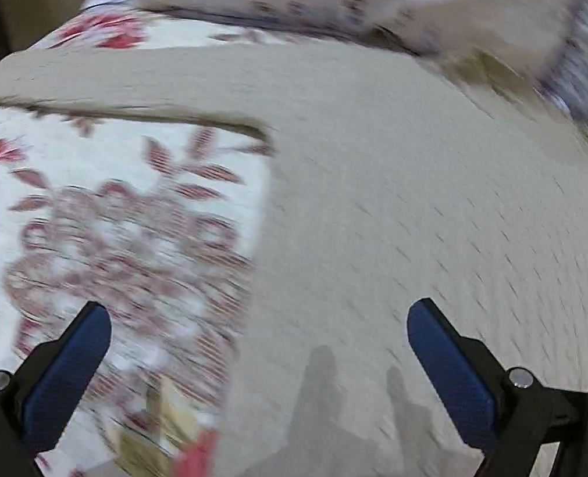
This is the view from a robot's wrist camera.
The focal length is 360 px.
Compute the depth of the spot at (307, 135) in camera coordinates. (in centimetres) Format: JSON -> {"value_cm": 23.2}
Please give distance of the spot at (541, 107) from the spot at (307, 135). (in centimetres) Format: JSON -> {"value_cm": 27.8}
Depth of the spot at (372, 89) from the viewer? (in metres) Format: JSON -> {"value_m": 0.280}
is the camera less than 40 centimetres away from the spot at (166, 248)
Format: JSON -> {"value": true}
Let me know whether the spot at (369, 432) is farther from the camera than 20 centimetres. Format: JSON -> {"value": false}
